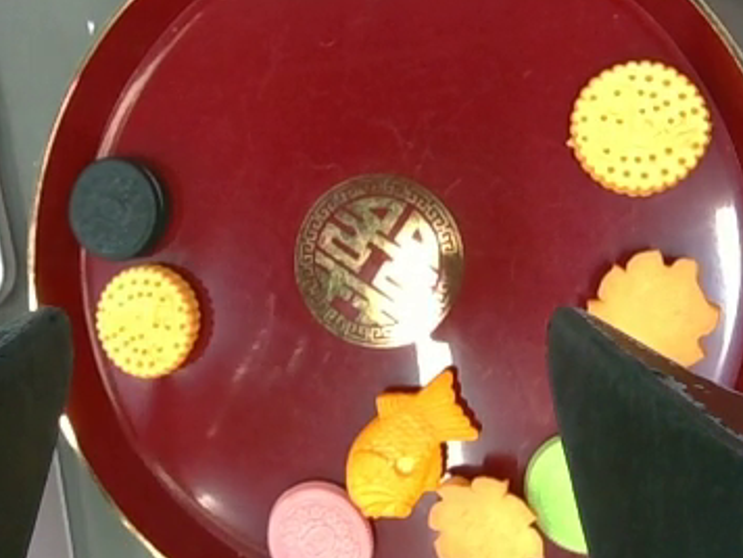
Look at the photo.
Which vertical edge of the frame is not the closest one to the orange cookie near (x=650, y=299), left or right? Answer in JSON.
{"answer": "left"}
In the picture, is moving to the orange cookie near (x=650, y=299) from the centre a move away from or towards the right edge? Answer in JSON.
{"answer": "towards"}
